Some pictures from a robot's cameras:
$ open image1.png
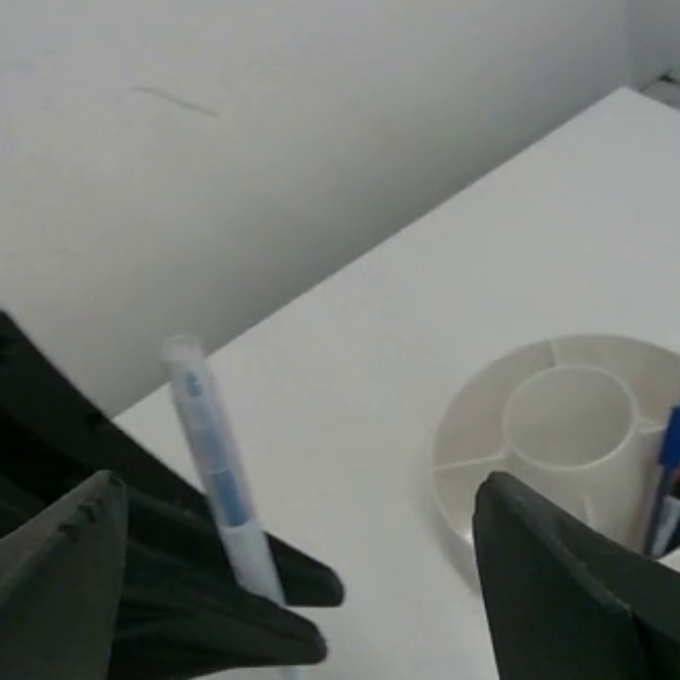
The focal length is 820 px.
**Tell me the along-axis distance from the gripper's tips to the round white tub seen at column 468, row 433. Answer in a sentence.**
To be level with the round white tub seen at column 468, row 433, the gripper must still advance 181 millimeters.

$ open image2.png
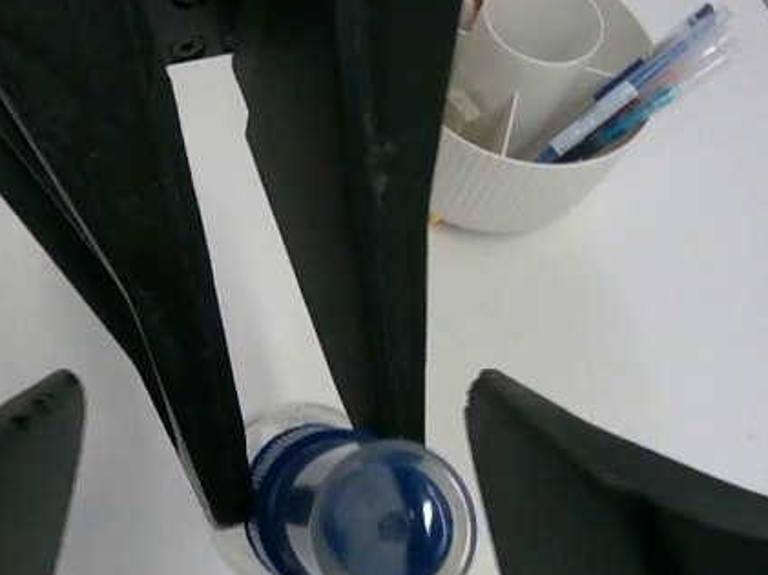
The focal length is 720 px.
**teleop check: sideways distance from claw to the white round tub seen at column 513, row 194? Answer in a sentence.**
The TCP must translate sideways to align with the white round tub seen at column 513, row 194, by 125 millimeters to the right.

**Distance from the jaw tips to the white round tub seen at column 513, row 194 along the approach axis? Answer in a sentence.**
Ignoring sideways offset, the white round tub seen at column 513, row 194 is ahead of the fingertips along the gripper's pointing direction by 202 millimeters.

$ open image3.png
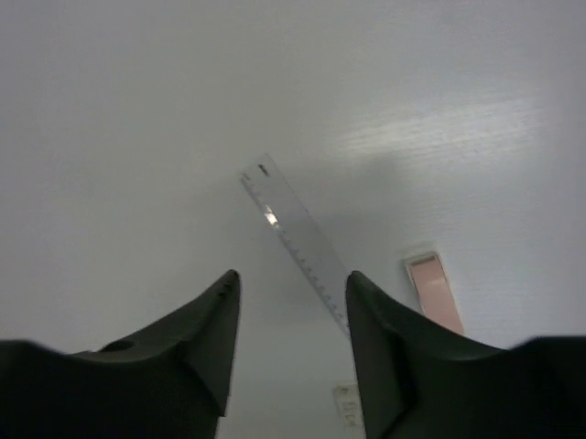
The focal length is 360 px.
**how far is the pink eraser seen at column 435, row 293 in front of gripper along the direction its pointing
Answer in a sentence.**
Projected onto the approach axis, the distance from the fingertips to the pink eraser seen at column 435, row 293 comes to 54 millimeters.

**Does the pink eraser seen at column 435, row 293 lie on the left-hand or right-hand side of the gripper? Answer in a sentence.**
To reach the pink eraser seen at column 435, row 293, the hand has to go right.

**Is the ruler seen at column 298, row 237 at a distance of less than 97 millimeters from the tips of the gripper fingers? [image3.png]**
nope

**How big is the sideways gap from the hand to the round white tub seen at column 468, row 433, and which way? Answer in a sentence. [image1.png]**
The lateral move that lines the hand up with the round white tub seen at column 468, row 433 is 87 millimeters to the right.

